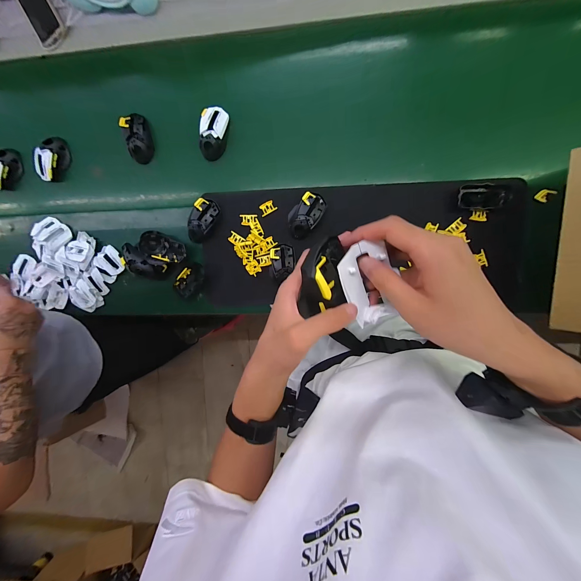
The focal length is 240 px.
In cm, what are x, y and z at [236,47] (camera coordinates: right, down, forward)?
(-13.7, -61.5, 62.0)

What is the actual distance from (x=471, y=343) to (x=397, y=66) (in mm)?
724

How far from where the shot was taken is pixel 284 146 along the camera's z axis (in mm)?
700

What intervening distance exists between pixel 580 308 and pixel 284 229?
642 millimetres

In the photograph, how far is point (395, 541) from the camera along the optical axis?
147mm

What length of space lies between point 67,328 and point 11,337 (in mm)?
221

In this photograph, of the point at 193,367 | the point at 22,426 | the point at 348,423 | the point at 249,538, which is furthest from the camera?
the point at 193,367

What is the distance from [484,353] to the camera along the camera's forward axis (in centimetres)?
18.6

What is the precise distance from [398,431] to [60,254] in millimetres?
938

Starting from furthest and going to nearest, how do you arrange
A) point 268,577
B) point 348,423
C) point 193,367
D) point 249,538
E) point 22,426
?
point 193,367 → point 22,426 → point 348,423 → point 249,538 → point 268,577

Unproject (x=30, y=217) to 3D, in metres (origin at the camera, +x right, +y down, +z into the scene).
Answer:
(-0.790, -0.220, 0.743)

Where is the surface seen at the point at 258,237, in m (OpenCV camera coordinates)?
(-0.086, -0.140, 0.646)

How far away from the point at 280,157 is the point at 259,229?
23.6 centimetres

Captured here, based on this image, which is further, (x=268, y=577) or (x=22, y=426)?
(x=22, y=426)

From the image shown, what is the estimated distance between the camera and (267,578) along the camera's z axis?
0.164 meters

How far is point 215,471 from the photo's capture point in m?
0.297

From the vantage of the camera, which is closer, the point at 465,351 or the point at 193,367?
the point at 465,351

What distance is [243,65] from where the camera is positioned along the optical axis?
637mm

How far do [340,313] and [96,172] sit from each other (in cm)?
90.0

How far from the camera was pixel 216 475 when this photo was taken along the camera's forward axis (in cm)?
29.5

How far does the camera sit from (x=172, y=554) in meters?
0.221

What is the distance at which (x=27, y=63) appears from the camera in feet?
2.146

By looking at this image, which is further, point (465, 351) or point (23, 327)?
point (23, 327)
